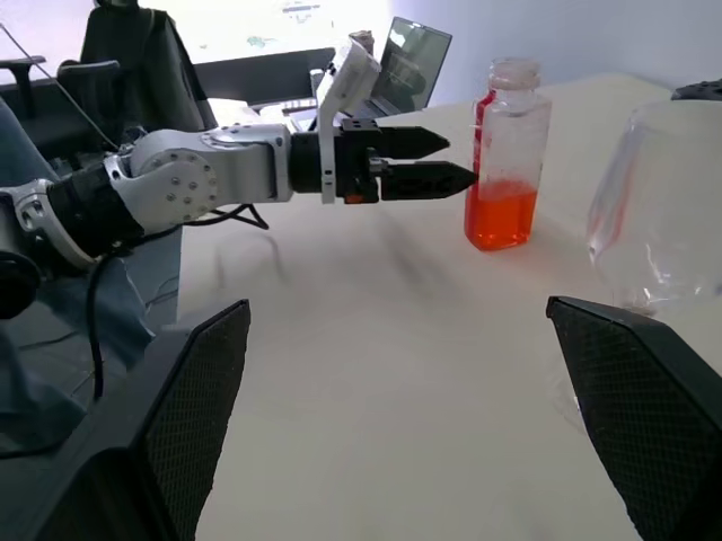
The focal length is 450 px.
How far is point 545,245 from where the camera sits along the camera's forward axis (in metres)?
0.41

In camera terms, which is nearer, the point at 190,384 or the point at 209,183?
the point at 190,384

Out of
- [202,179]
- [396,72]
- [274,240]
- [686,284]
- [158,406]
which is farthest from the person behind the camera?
[396,72]

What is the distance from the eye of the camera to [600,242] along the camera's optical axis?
206mm

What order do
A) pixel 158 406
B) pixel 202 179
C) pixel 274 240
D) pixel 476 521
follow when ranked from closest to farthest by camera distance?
1. pixel 158 406
2. pixel 476 521
3. pixel 202 179
4. pixel 274 240

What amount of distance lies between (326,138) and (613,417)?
0.955 ft

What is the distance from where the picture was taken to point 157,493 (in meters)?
0.06

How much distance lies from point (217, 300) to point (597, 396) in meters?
0.35

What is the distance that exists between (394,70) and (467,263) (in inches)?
34.33

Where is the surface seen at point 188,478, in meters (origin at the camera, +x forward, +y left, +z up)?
(0.069, 0.026, -0.031)

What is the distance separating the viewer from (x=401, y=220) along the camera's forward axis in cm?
46.8

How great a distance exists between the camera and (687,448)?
6.2 cm

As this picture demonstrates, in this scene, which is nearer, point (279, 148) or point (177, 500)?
point (177, 500)

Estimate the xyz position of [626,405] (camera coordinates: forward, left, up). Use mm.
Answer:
(75, -46, -22)

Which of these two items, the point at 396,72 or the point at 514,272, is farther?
the point at 396,72

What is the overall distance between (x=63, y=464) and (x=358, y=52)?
315mm

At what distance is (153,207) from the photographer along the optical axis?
1.070 feet

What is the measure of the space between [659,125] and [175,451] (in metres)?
0.20

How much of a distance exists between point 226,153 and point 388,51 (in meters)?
0.97

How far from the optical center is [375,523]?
23.1cm

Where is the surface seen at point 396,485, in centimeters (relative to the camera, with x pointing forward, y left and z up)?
(24.6, -2.3, -11.6)

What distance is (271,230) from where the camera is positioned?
0.47 meters

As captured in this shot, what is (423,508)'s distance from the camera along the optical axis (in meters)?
0.23
